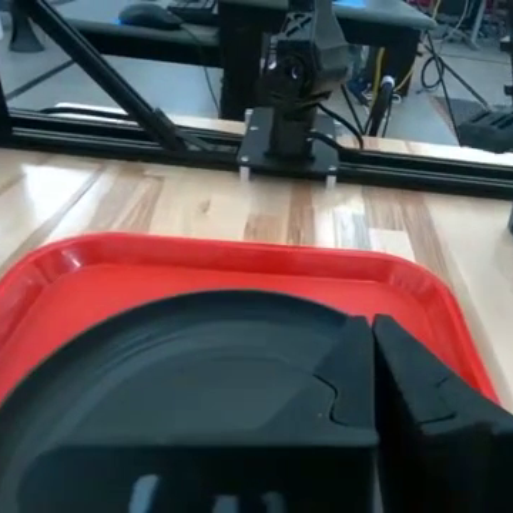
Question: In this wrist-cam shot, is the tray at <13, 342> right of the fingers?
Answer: no

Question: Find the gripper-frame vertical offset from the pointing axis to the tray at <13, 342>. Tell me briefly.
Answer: Move the gripper 11.0 cm down.

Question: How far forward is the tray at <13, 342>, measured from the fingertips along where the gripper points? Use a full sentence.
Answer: Ignoring sideways offset, the tray at <13, 342> is ahead of the fingertips along the gripper's axis by 18.2 cm.

